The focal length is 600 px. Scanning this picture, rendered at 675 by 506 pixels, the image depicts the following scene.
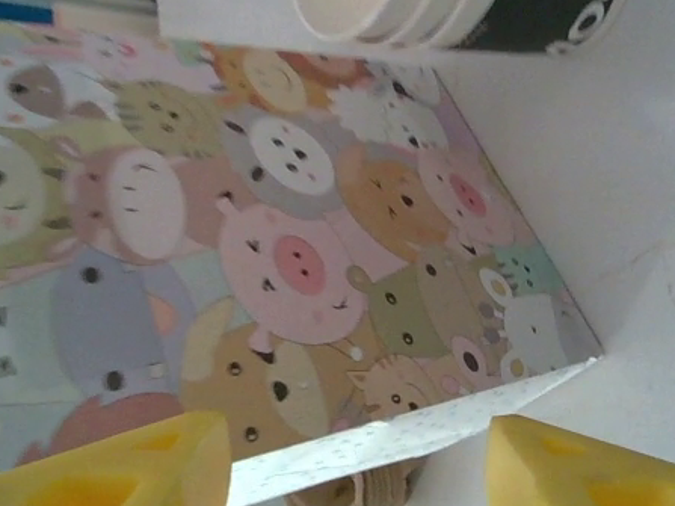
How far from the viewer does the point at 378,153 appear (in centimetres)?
29.8

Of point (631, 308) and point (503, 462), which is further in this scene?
point (631, 308)

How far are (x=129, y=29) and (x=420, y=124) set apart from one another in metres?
0.739

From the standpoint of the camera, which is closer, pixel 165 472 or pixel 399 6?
pixel 165 472

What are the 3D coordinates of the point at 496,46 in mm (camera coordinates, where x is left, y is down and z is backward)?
(-70, -91, -255)

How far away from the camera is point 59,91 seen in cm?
23.3

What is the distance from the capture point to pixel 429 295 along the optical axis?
0.849ft

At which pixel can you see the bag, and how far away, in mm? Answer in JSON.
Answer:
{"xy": [261, 242], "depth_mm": 232}

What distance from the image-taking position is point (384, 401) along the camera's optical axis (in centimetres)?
22.0

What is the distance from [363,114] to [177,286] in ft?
0.506

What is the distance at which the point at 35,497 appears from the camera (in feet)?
0.223

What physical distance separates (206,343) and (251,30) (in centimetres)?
48.2

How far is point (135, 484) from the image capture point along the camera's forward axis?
0.236ft

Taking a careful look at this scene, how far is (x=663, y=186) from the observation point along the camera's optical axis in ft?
0.861

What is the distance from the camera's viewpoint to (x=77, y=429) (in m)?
0.170

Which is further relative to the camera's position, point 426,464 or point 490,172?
point 426,464

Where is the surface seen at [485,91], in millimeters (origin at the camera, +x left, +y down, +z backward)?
(-88, -96, -346)
